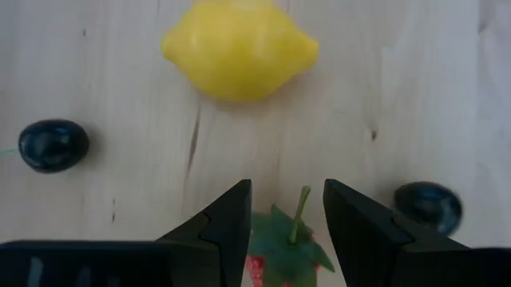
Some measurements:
Is the yellow lemon seen at (x=240, y=49) at a distance of less than 2 centimeters from the tips of the gripper fingers? Answer yes or no. no
